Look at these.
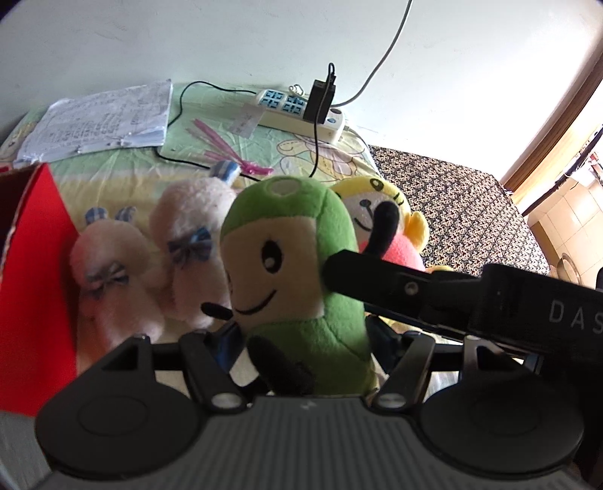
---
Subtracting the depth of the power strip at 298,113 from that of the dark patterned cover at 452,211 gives 26 cm.
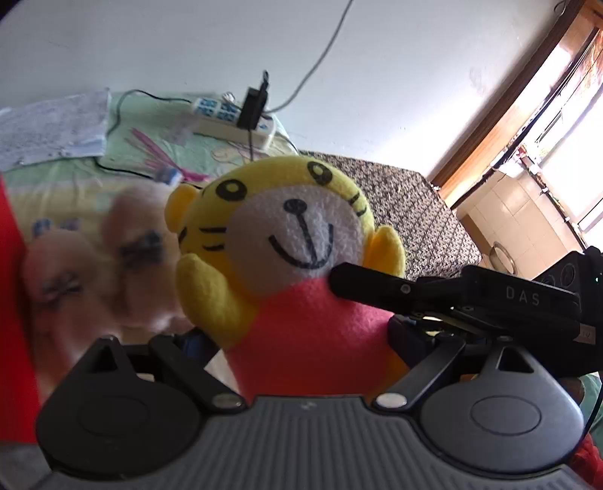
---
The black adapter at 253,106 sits 41 cm from the camera.
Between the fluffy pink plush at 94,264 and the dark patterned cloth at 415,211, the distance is 90 cm.
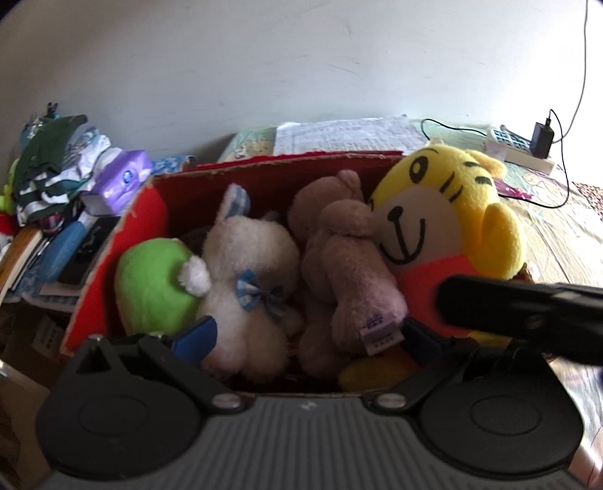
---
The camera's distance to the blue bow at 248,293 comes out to 18 cm.
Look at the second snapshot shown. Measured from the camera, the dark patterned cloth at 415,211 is 90 cm away.
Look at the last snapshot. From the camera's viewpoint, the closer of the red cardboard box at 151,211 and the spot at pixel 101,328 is the spot at pixel 101,328.
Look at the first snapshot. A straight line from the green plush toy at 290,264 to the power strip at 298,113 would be 41 cm long.
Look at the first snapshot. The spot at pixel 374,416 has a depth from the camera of 5 cm.
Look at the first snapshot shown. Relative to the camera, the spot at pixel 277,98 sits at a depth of 46 cm.
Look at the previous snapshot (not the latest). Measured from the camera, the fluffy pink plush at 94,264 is 20 cm away.
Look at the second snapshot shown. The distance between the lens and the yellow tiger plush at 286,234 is 13 cm.
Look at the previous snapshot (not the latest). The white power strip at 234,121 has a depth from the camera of 45 cm.
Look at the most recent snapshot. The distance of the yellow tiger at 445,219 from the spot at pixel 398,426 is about 13 cm.
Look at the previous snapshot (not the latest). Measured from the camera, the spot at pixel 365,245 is 14 cm away.
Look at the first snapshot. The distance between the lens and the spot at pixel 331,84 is 40 cm.
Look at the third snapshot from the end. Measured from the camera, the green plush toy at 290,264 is 11 cm away.
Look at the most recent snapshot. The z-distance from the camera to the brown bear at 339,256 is 17 cm.
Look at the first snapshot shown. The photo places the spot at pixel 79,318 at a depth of 21 cm.
